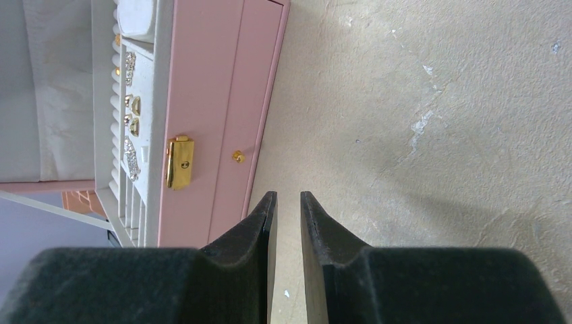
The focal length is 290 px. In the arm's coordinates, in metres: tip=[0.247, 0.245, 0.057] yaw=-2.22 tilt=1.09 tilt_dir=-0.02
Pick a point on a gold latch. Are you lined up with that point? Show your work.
Gold latch: pixel (179, 144)
Spot straight below the gripper: (346, 186)
Gap right in the picture ≈ -0.073 m
Gap up in the picture ≈ 0.026 m
Picture right, in the arm's axes = (cos(yaw), sin(yaw)) = (cos(-2.22), sin(-2.22)) = (-0.605, -0.797)
Picture up, in the arm's axes = (-sin(yaw), cos(yaw)) = (0.797, -0.605)
Move = gap right · picture right + gap up · picture up = -0.073 · (-0.605, -0.797) + 0.026 · (0.797, -0.605) = (0.065, 0.042) m
New position = tip + move = (0.247, 0.245) + (0.065, 0.042) = (0.312, 0.287) m
Distance to move = √(0.065² + 0.042²) = 0.077 m
Lined up (within 0.02 m)? 0.077 ≥ 0.02, so no
